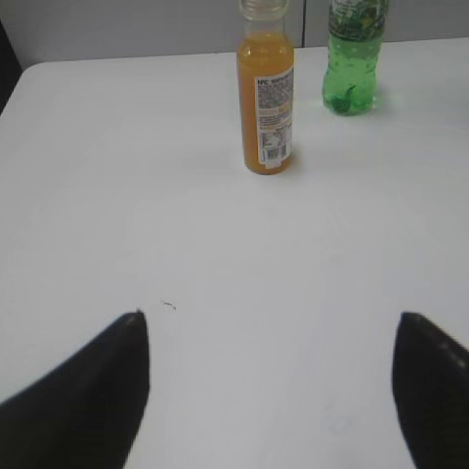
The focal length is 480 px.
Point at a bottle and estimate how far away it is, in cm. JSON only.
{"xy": [265, 56], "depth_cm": 41.1}
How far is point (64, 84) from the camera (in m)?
0.622
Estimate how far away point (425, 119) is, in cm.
56.8
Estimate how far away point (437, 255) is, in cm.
42.8
